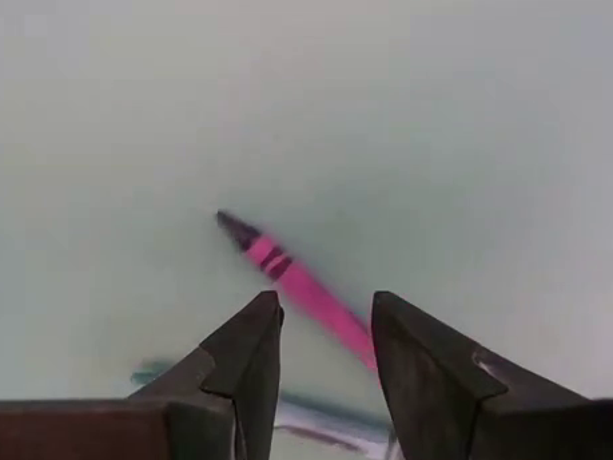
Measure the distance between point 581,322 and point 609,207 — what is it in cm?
3.4

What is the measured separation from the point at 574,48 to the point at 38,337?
17.0cm

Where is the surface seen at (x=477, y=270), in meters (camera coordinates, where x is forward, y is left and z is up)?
(0.126, -0.049, -0.012)

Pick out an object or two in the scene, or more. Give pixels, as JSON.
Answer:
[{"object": "pink crayon", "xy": [295, 277]}, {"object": "grey-blue crayon", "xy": [314, 420]}]

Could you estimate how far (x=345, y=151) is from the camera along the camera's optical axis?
11.8 cm

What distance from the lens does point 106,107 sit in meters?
0.113

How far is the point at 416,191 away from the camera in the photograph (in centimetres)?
12.1

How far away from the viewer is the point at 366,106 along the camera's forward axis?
0.380 ft

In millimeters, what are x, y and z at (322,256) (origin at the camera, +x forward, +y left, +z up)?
(123, -4, -7)

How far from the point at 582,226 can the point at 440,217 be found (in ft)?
0.133

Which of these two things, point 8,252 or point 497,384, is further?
point 8,252

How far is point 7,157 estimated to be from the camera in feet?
0.377

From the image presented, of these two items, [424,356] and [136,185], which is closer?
[424,356]

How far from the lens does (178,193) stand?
11.9 cm

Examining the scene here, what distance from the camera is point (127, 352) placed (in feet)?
0.419

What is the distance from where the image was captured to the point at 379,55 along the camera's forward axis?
0.113 m
